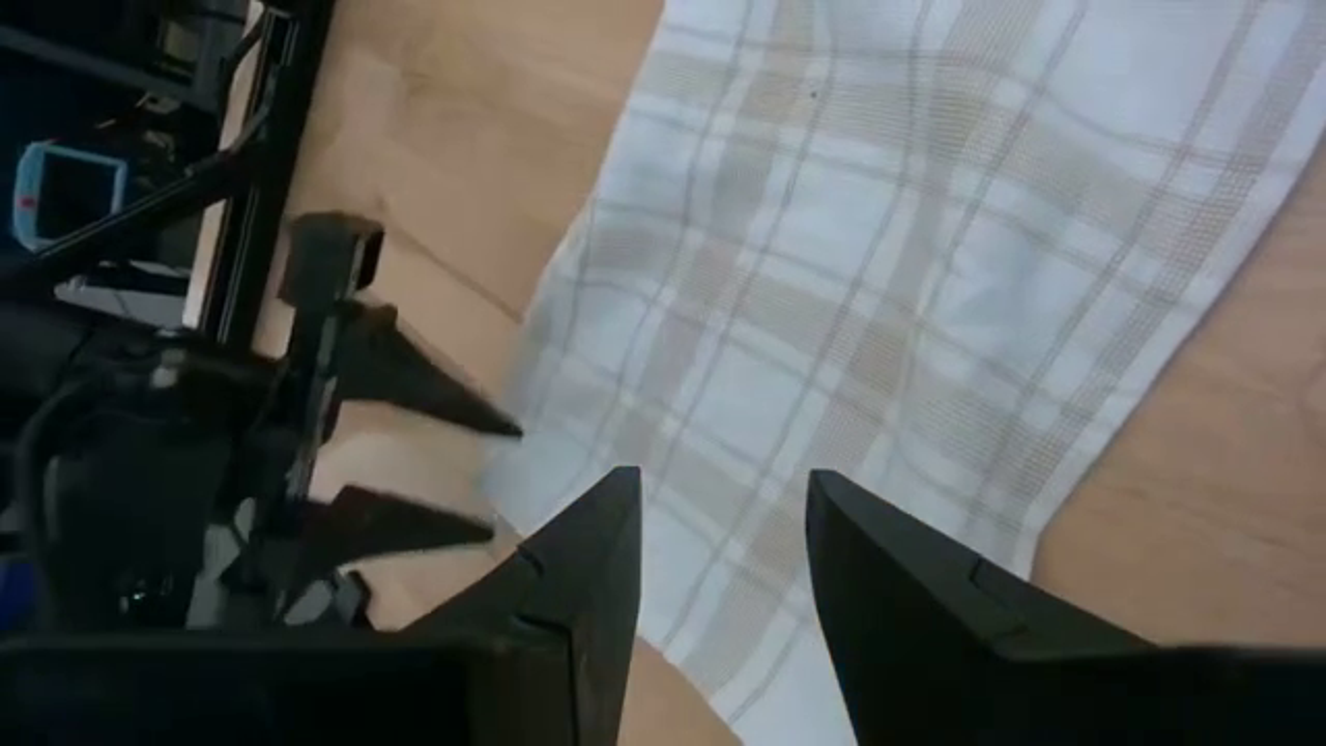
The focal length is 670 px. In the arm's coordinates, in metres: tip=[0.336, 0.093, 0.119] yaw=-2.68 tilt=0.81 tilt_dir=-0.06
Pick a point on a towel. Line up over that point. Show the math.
Towel: pixel (889, 270)
Where the gripper would land: (978, 440)
Error right in the image ≈ -0.028 m
Error up in the image ≈ 0.055 m
Image right, in the arm's axes = (cos(yaw), sin(yaw)) = (cos(-2.68), sin(-2.68)) = (-0.895, -0.445)
Image up, in the arm's axes = (-sin(yaw), cos(yaw)) = (0.445, -0.895)
Move = error right × image right + error up × image up = -0.028 × (-0.895, -0.445) + 0.055 × (0.445, -0.895) = (0.050, -0.037) m
Goal = tip + move = (0.336, 0.093) + (0.050, -0.037) = (0.386, 0.056) m
Length of the move = √(0.050² + (-0.037)²) = 0.062 m
Lined up before the move (within 0.02 m)? 0.062 ≥ 0.02, so no
